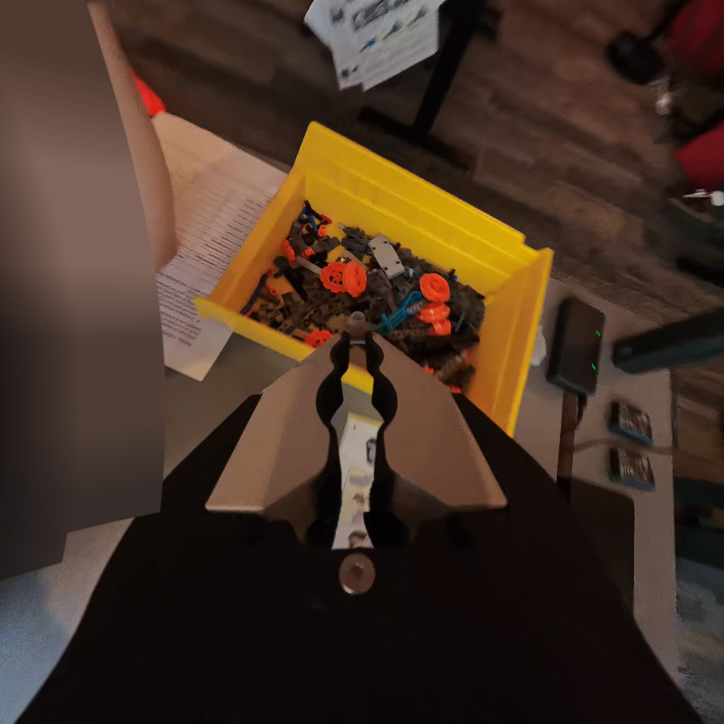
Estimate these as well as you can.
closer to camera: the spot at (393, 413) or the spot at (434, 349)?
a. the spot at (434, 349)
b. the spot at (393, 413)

b

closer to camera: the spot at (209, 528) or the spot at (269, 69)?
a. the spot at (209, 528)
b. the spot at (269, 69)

a

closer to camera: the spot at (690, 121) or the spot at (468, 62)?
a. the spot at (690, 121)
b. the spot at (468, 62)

b

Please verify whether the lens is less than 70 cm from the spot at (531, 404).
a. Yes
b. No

a

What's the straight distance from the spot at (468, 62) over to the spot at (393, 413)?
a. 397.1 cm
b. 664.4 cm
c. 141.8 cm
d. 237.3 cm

d

